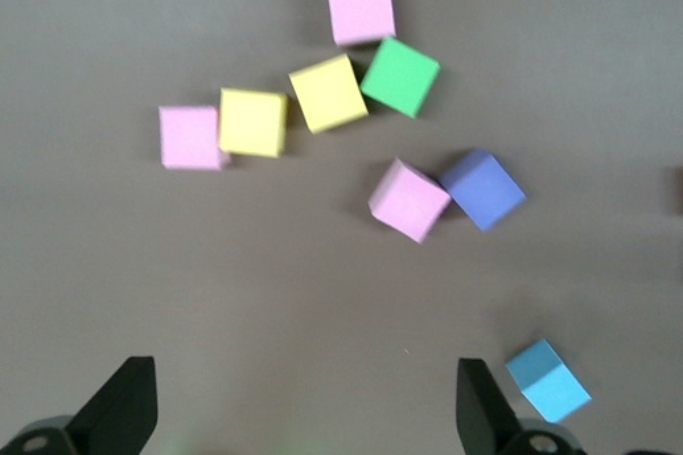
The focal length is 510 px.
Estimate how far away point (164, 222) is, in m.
0.617
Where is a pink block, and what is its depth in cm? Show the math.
Pixel: (408, 201)
Edge pixels: (392, 227), (424, 176)
Span in pixels = √((424 − 392)² + (227 − 176)²) = 60 px
Physical span ≈ 6.4 cm
Depth = focal length × physical span / span in pixels = 510 × 6.4 / 60 = 54.4 cm
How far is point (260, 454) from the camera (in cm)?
68.8
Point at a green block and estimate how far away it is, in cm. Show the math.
Pixel: (400, 76)
Edge pixels: (371, 62), (428, 91)
Span in pixels = √((428 − 371)² + (91 − 62)²) = 64 px
Physical span ≈ 6.4 cm
Depth = focal length × physical span / span in pixels = 510 × 6.4 / 64 = 51.0 cm
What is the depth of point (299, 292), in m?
0.636
